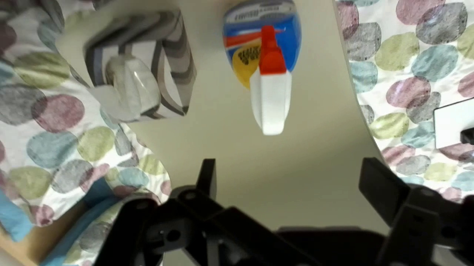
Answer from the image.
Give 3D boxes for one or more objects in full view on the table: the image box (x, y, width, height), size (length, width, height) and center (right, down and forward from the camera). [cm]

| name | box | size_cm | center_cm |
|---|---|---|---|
| tissue box | [85, 10, 111, 112] | [12.2, 9.9, 15.7] | [-12.2, -10.6, 40.5] |

